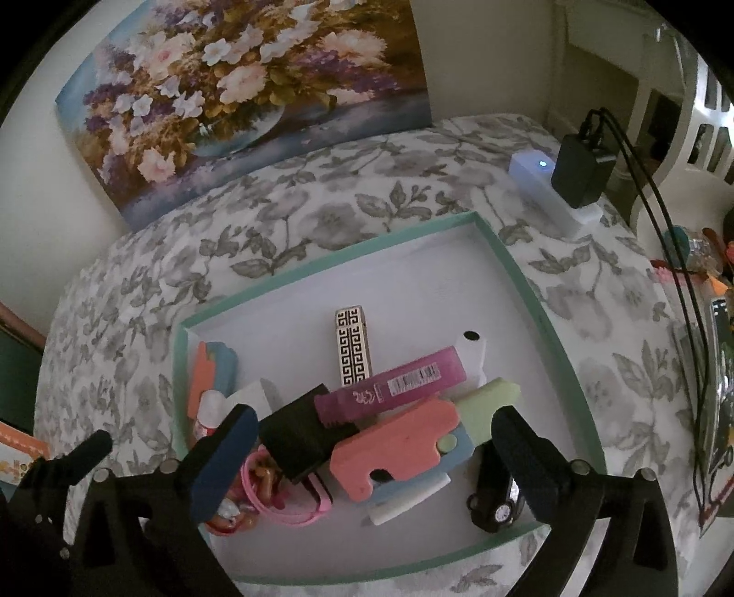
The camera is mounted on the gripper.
The flower painting is the target. Does the pink lighter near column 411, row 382 need to go farther from the camera or closer to it to reach it? Answer with one word. farther
Would the pink lighter be too wide to fit between fingers spread 0.83cm apart? yes
Going by the picture alone, is the pink lighter up or down from the flower painting? One word. down
